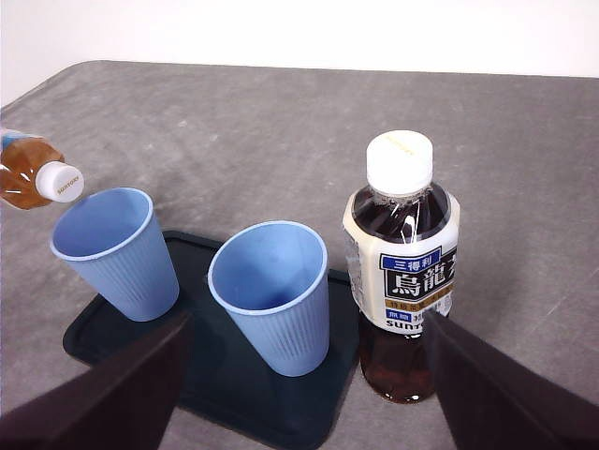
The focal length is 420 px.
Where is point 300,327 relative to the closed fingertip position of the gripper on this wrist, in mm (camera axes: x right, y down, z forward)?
(-5, 40, 160)

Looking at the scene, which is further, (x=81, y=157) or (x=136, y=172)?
(x=81, y=157)

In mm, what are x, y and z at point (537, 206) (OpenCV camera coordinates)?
(235, -17, 432)

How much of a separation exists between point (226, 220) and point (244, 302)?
0.582 feet

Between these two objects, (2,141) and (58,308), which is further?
(58,308)

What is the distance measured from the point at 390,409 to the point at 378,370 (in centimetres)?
3.9

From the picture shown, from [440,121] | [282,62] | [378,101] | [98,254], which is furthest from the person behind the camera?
[282,62]

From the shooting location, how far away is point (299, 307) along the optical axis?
0.870ft

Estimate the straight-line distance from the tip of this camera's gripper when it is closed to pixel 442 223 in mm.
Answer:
109

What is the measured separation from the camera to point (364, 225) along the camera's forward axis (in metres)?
0.212

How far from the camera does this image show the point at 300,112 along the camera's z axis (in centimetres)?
63.6

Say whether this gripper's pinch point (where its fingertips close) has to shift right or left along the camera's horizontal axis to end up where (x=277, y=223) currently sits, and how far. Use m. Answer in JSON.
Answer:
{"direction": "left", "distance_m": 0.023}

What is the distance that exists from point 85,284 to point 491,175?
1.500 ft

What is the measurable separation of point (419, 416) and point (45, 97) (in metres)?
0.870

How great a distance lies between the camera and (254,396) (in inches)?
13.05

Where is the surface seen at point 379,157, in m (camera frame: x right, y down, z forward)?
(0.033, -0.030, 0.193)

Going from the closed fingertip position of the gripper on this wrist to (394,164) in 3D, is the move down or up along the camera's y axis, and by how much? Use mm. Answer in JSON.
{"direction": "up", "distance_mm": 56}

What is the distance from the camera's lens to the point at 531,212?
0.428m

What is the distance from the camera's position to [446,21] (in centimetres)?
60.7

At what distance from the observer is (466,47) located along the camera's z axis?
621 mm

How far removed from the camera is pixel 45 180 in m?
0.346

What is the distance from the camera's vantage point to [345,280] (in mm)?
400

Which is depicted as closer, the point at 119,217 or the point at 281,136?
the point at 119,217

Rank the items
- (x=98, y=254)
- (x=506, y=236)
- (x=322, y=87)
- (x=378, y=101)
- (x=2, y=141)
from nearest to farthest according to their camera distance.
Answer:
1. (x=98, y=254)
2. (x=2, y=141)
3. (x=506, y=236)
4. (x=378, y=101)
5. (x=322, y=87)

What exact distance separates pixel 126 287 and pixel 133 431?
0.288 meters

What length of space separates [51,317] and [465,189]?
17.72 inches

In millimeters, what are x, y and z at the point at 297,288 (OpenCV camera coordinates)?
(-8, 54, 352)
